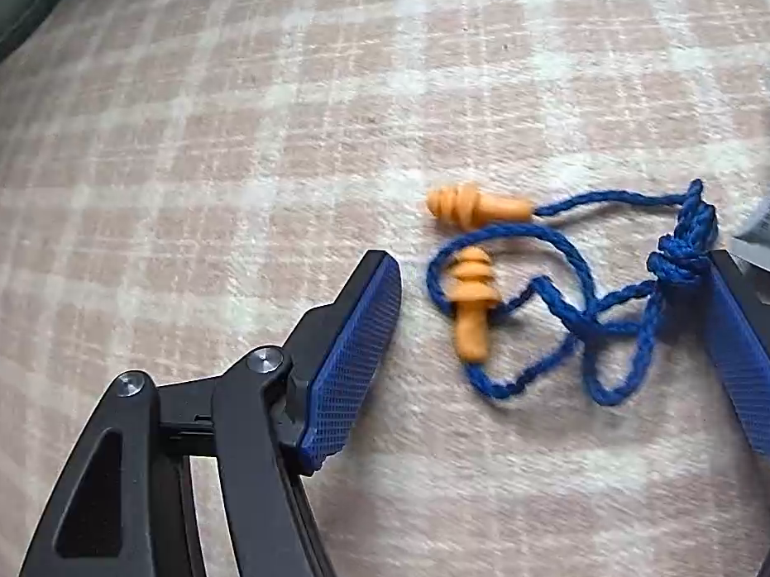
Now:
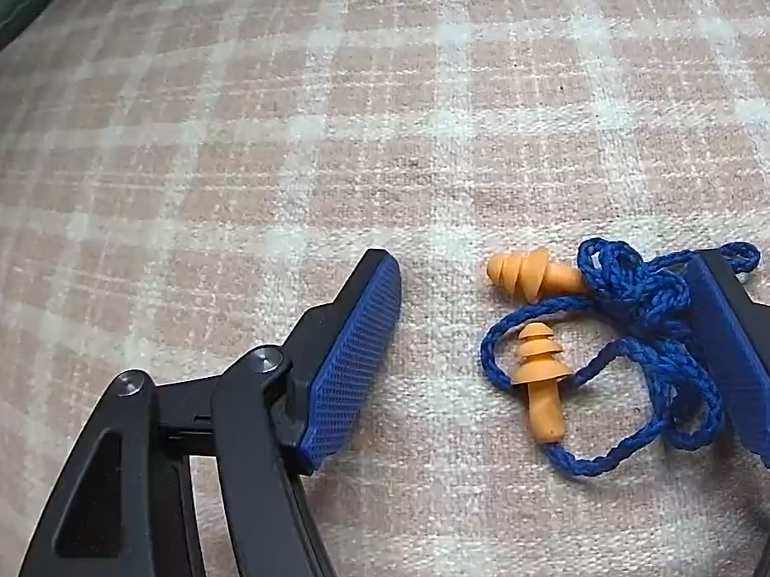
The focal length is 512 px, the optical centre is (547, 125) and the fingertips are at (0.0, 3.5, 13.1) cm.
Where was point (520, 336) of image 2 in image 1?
[457, 260]
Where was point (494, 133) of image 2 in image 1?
[442, 88]
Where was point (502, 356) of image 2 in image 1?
[442, 282]
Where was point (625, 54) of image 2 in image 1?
[567, 14]
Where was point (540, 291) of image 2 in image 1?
[473, 218]
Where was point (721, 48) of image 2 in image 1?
[661, 4]
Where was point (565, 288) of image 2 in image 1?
[498, 216]
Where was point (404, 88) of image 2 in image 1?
[365, 55]
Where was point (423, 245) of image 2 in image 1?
[376, 188]
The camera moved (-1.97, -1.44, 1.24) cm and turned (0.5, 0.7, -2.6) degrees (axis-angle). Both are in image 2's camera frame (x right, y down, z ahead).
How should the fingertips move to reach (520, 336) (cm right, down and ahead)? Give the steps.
In image 1: (457, 260)
Lens distortion: small
Without the rotation = (457, 260) rotated by (-0.5, -0.7, 2.6) degrees = (444, 261)
Parallax in x = 444 − 520 = -76 px
Pixels from centre = 444 − 547 = -103 px
Depth = (focal length × move right − pixels from centre × move ahead) ÷ parallax = (512 × (-1.97) − (-103) × 1.24) ÷ (-76) = (-1008.64 − (-127.72)) ÷ (-76) = -880.92 ÷ (-76) = 11.6 cm
Right of the camera ≈ -0.6 cm
Down from the camera ≈ 5.1 cm
Offset = (right, down, depth) − fingertips = (-0.6, 5.1, 11.6) − (0.0, 3.5, 13.1) = (-0.6, 1.6, -1.5) cm
Would the fingertips close on that exact spot? maybe
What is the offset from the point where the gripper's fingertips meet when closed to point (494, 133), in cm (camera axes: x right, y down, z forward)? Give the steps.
In image 1: (442, 88)
Lens distortion: small
Without the rotation = (442, 88) rotated by (-0.5, -0.7, 2.6) degrees = (437, 88)
Parallax in x = 437 − 494 = -57 px
Pixels from centre = 437 − 547 = -110 px
Depth = (focal length × move right − pixels from centre × move ahead) ÷ parallax = (512 × (-1.97) − (-110) × 1.24) ÷ (-57) = (-1008.64 − (-136.4)) ÷ (-57) = -872.24 ÷ (-57) = 15.3 cm
Right of the camera = (x − centre x) × depth ÷ focal length = (494 − 547) × 15.3 ÷ 512 = -1.6 cm
Down from the camera = (y − centre y) × depth ÷ focal length = (133 − 125) × 15.3 ÷ 512 = 0.2 cm
Offset = (right, down, depth) − fingertips = (-1.6, 0.2, 15.3) − (0.0, 3.5, 13.1) = (-1.6, -3.3, 2.2) cm
Would the fingertips close on that exact spot? no
